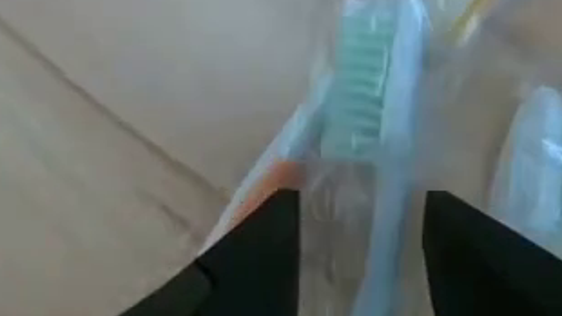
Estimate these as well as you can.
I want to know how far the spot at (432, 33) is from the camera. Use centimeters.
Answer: 11.9 centimeters.
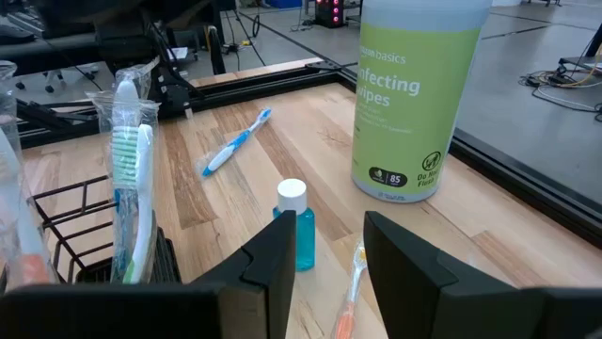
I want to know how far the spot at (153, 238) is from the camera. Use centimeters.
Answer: 15.7 centimeters.
